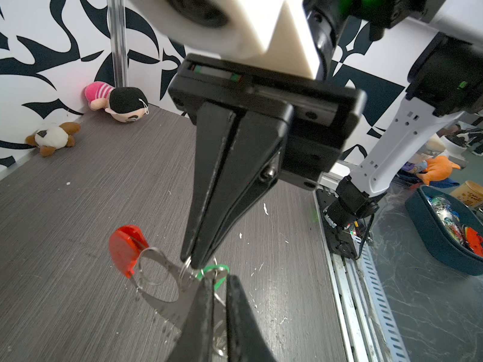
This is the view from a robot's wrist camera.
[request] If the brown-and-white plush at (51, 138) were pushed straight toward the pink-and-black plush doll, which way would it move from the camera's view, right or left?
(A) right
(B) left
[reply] (A)
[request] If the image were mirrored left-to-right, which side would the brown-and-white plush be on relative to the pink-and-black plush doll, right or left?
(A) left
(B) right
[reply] (B)
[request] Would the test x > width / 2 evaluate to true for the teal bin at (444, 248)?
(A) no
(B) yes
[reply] (B)
